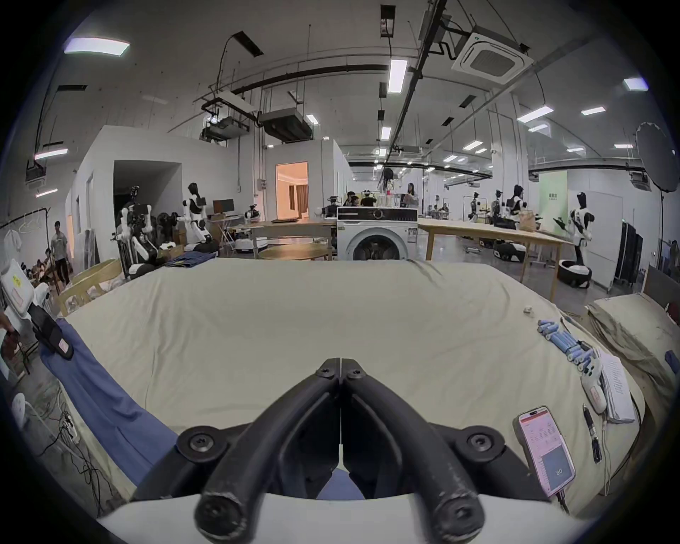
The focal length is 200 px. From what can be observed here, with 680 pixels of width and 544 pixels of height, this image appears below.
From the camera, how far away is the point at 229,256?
3.65 metres

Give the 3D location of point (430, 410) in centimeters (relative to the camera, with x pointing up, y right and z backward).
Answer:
(-20.3, 13.2, -23.1)

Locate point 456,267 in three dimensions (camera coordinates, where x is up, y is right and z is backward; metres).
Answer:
(0.020, 0.564, -0.869)

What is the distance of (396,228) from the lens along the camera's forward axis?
1.35m

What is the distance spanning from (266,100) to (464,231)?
22.035 ft

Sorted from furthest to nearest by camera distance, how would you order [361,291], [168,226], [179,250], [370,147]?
[370,147], [168,226], [179,250], [361,291]

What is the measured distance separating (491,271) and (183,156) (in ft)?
19.71

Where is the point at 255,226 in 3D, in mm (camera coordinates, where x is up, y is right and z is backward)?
(394, -732, -1616)

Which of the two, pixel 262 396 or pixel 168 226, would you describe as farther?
pixel 168 226

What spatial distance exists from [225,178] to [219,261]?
18.139 ft

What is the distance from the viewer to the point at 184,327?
41.4cm

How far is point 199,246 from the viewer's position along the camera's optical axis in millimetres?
3123

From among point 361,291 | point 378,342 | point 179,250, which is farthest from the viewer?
point 179,250

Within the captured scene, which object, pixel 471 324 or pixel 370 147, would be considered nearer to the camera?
pixel 471 324

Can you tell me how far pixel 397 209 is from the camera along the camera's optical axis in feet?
4.34

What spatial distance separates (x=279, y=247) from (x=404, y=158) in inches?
287.08

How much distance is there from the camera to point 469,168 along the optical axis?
6333 mm

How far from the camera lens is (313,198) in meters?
6.07

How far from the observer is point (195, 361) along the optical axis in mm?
310

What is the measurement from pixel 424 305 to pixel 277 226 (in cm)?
136.5

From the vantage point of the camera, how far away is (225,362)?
1.064 ft

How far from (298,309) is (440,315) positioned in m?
0.38
